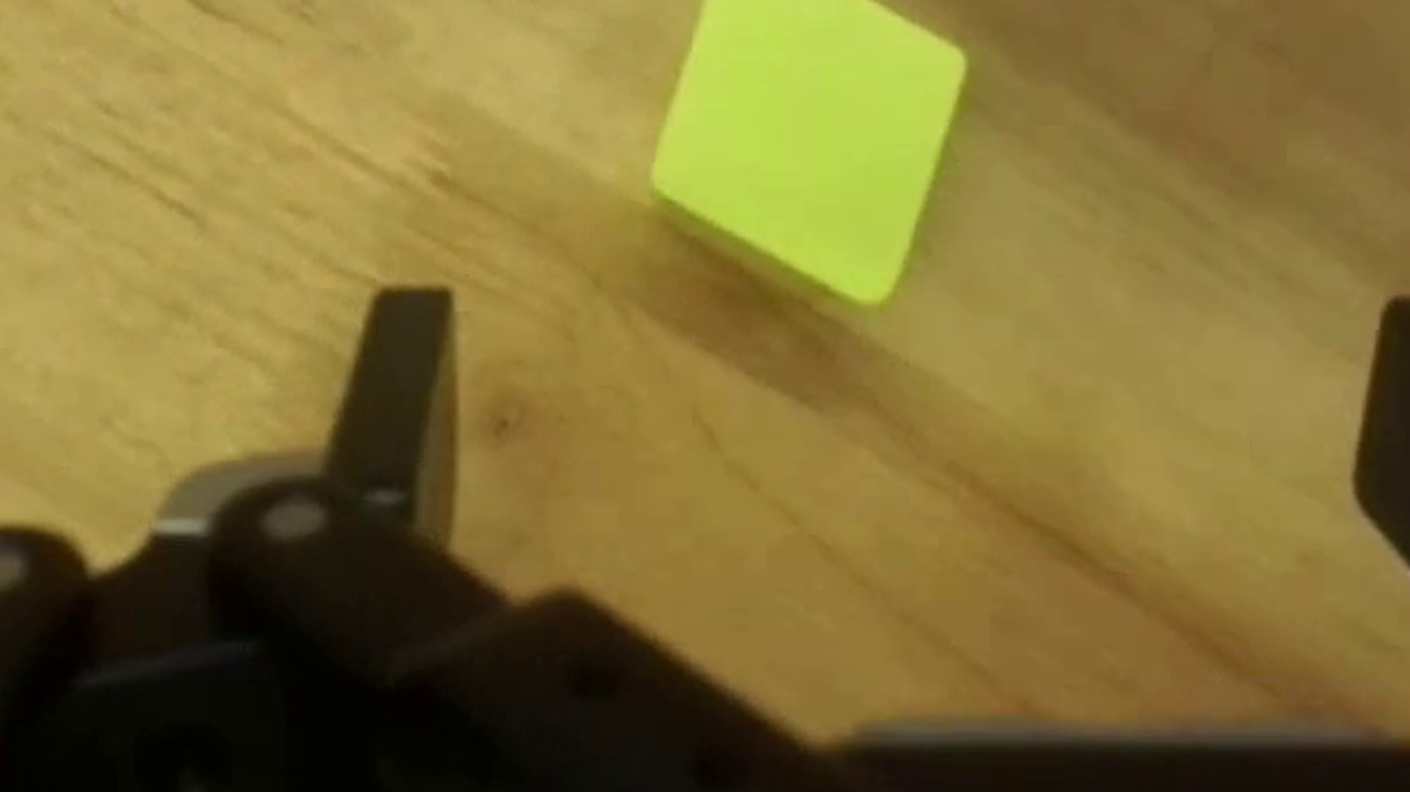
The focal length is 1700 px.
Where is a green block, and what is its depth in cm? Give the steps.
Pixel: (823, 82)
Opposite edges: (744, 245), (870, 0)
Size in pixels = √((870 - 744)² + (245 - 0)²) = 276 px
Actual size ≈ 3.0 cm
Depth = focal length × actual size / size in pixels = 1700 × 3.0 / 276 = 18.5 cm
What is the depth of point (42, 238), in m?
0.22
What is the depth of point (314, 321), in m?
0.21
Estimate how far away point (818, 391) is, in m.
0.21
